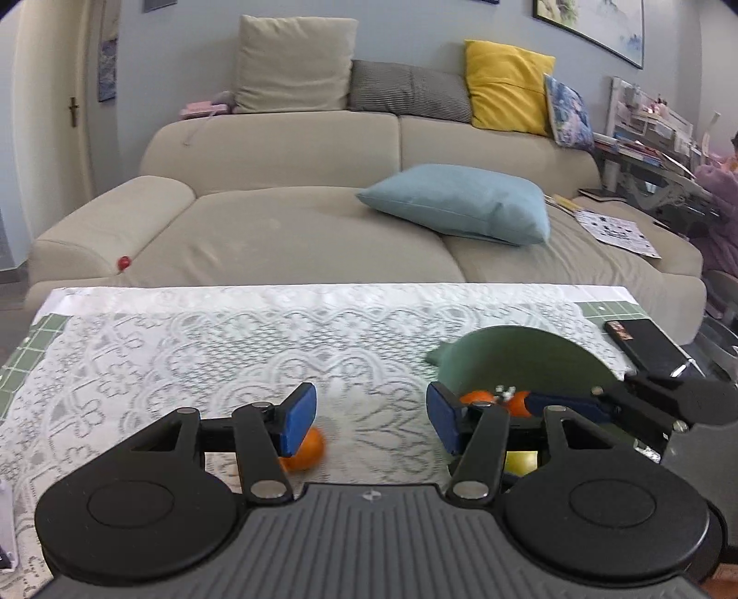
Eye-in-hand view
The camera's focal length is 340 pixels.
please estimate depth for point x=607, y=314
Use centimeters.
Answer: 53.2 centimeters
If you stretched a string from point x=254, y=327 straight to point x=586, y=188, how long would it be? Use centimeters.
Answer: 153.0 centimeters
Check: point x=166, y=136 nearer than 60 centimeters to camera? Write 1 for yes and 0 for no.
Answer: 0
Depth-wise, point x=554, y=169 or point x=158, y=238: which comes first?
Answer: point x=158, y=238
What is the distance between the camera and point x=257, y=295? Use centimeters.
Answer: 51.6 centimeters
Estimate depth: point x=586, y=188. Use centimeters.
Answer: 128.4 centimeters
